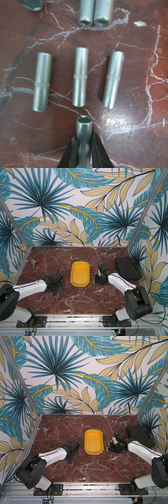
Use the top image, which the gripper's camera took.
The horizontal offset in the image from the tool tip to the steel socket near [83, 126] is 1 mm left.
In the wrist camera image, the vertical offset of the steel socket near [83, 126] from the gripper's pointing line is 20 mm up.
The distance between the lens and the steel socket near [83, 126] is 82 mm.
